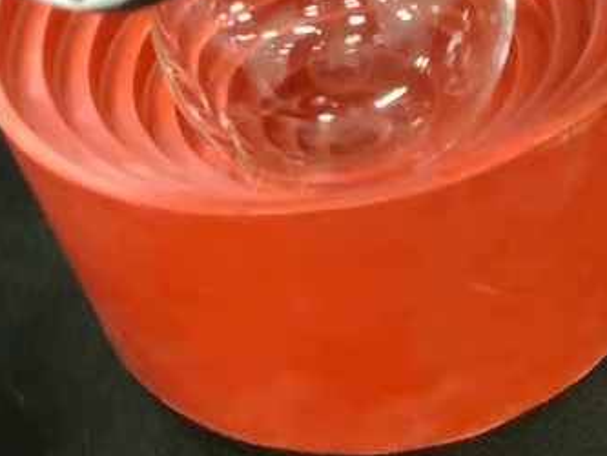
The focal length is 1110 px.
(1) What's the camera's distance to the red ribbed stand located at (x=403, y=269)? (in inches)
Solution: Looks like 4.9 in.
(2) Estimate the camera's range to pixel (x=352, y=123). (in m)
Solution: It's 0.151 m away.
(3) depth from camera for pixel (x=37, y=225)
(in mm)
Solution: Estimated at 191 mm.
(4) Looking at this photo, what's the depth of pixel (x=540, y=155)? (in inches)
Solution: Depth: 4.8 in.
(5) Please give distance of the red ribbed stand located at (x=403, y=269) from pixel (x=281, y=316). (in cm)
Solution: My estimate is 1.6 cm.
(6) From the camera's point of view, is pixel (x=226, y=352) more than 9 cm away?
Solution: Yes
